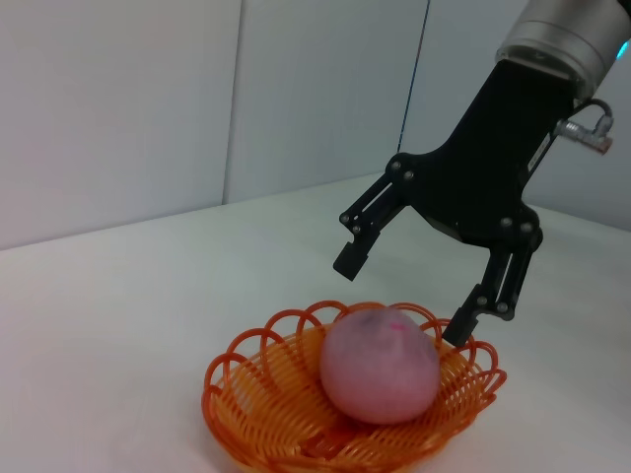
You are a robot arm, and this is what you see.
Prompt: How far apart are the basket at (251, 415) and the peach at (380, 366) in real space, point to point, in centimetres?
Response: Around 6.8 cm.

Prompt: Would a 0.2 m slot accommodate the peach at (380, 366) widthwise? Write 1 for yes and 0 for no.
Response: 1

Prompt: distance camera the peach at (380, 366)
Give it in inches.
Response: Estimated at 11.8 in.

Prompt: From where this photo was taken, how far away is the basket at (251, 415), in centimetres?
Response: It's 29.5 cm away.

